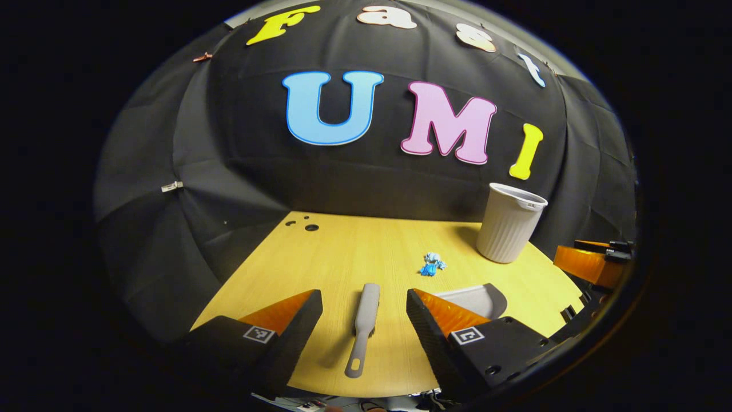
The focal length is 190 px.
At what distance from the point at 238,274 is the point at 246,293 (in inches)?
3.51

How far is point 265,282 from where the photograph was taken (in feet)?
1.327

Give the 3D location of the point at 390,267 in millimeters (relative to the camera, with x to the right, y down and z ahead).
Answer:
(76, 196, 519)

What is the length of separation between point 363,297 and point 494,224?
19.56 inches

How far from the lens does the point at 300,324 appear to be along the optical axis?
9.5 centimetres

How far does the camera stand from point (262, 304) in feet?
1.096

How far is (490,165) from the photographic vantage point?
611mm

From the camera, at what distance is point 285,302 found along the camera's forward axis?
11.6cm

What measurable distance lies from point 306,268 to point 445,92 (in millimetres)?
797

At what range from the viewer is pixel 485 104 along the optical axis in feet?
1.555

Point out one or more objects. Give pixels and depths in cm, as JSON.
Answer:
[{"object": "grey ribbed garbage bin", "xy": [509, 223], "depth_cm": 45.7}, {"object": "dustpan", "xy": [475, 297], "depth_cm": 37.5}, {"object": "wooden desktop", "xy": [354, 245], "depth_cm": 61.1}, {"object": "small grey broom", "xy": [362, 326], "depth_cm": 26.3}]

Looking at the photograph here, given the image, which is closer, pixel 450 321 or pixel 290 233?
pixel 450 321

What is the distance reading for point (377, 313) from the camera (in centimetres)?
35.5

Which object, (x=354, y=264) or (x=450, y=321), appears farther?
(x=354, y=264)

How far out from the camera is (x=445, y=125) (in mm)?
539

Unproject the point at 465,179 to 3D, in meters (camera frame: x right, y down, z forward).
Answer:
(0.406, -0.136, 0.654)

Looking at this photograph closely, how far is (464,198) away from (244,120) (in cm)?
95.5

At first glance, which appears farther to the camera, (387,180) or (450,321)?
(387,180)
